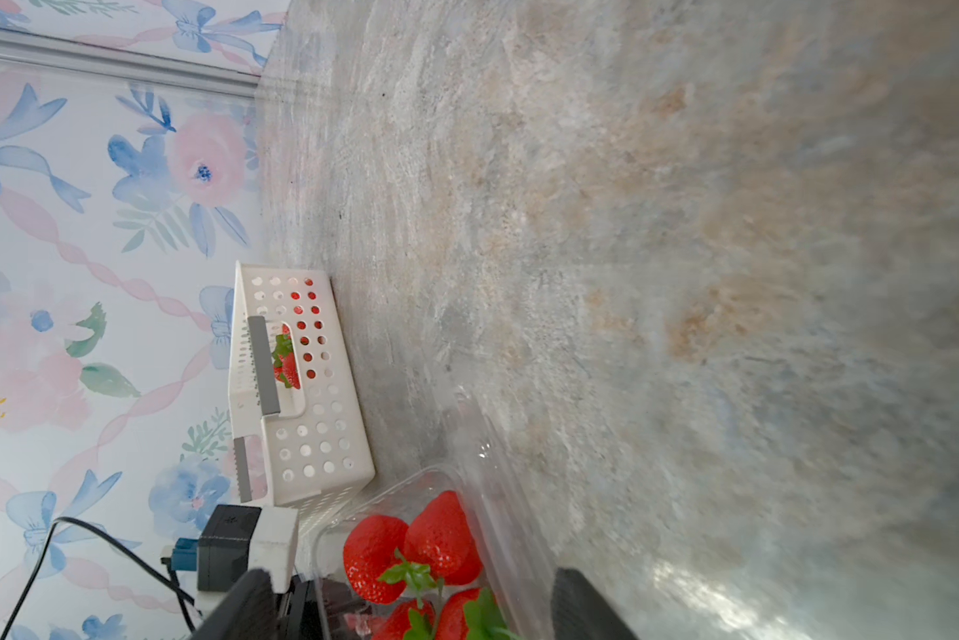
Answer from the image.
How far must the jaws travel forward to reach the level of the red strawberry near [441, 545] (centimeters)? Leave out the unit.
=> 9.1
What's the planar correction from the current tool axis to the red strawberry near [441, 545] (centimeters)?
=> right 0.9, down 9.3
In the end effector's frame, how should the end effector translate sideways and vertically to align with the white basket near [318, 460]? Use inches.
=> left 3.2, down 5.5
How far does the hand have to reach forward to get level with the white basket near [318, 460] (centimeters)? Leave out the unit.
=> 20.4
